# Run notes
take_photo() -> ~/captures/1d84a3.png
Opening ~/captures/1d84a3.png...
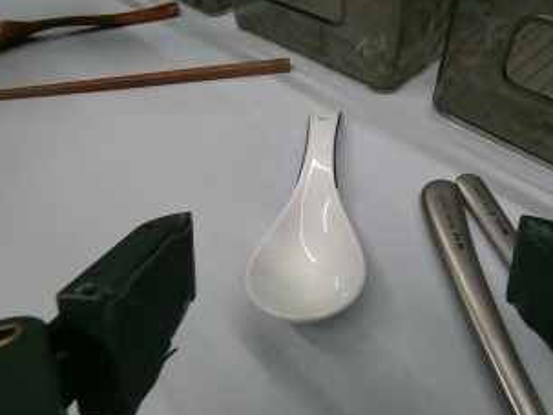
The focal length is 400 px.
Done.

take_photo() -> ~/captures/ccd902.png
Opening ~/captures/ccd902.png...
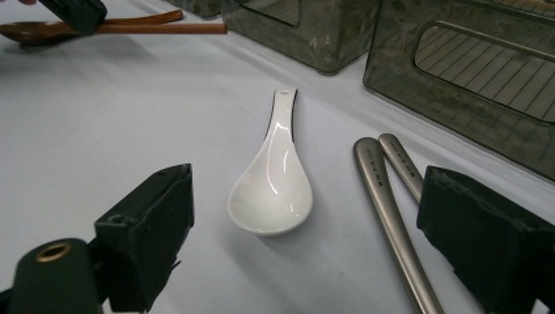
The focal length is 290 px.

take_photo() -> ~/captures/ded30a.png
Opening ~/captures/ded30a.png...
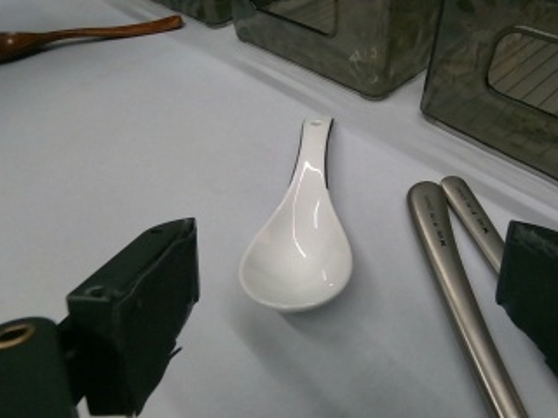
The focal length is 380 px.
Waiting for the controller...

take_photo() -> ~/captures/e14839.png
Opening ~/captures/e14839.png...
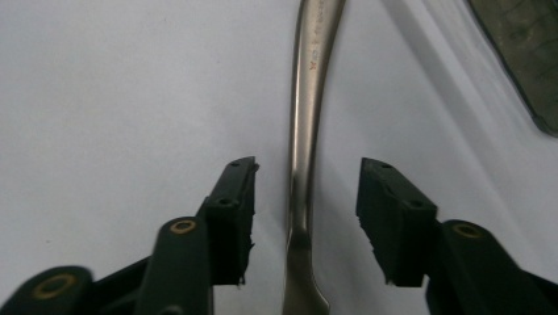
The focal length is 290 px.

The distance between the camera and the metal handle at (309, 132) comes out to 12.0 cm.
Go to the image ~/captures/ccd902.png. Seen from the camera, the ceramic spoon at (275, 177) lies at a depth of 16.1 cm.
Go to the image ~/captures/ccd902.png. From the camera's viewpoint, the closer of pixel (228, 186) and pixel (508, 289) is pixel (508, 289).
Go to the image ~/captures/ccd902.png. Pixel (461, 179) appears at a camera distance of 7.8 cm.
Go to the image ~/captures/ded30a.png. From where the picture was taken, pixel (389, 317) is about 13.9 cm away.
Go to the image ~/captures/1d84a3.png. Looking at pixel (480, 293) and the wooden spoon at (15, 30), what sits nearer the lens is pixel (480, 293).
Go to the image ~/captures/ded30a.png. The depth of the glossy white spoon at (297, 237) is 16.2 cm.
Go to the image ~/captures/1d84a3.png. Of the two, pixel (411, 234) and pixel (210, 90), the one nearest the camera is pixel (411, 234).
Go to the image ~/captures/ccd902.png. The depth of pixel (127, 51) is 28.6 cm.
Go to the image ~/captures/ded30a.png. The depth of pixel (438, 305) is 13.9 cm.
